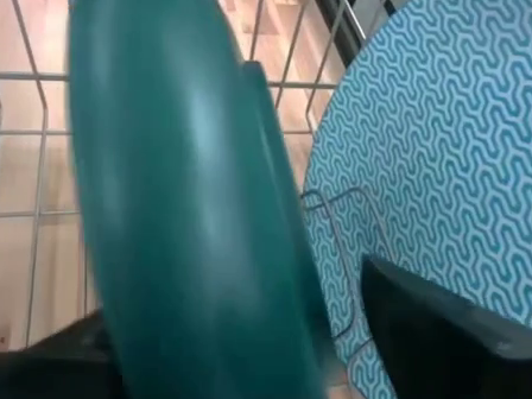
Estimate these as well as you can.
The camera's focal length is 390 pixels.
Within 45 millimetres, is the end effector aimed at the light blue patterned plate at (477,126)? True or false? false
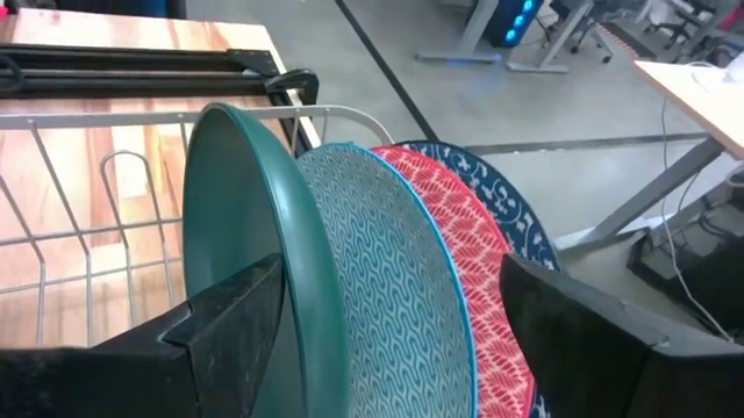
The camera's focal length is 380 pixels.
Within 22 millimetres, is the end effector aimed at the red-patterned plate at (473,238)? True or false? false
